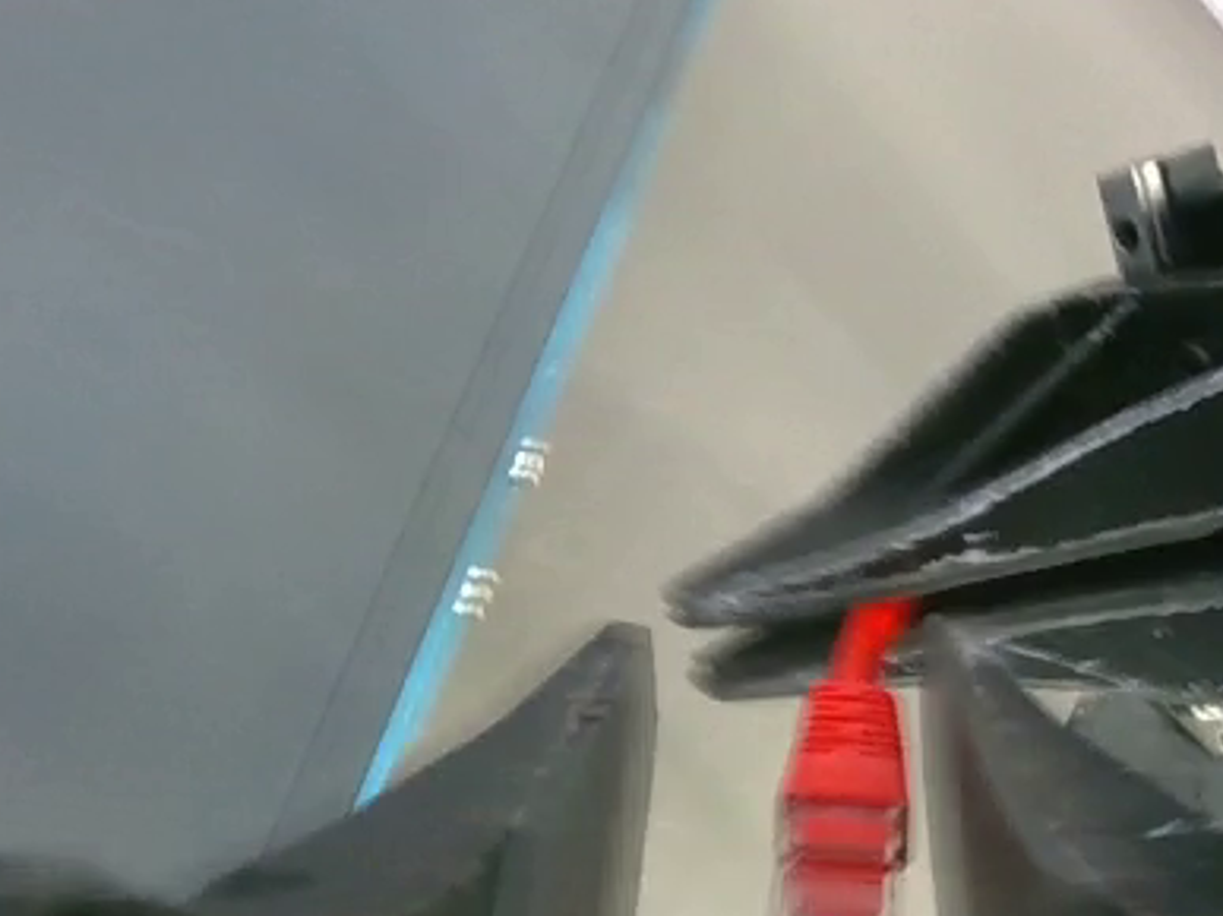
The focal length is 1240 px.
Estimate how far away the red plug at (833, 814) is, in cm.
12.7
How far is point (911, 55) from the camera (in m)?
0.541
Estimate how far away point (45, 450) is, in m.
0.296
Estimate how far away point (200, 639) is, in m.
0.303
